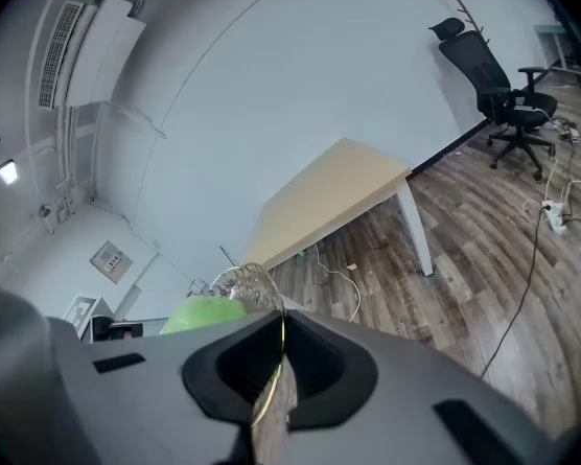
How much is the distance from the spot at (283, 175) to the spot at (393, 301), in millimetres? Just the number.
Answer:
1341
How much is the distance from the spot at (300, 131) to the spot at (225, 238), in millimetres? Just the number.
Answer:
1563
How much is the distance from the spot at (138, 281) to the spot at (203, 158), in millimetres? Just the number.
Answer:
2133
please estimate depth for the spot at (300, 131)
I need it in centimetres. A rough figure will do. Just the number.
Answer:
120
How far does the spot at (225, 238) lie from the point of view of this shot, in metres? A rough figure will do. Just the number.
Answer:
2.01
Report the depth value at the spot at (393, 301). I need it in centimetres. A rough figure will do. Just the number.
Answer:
84
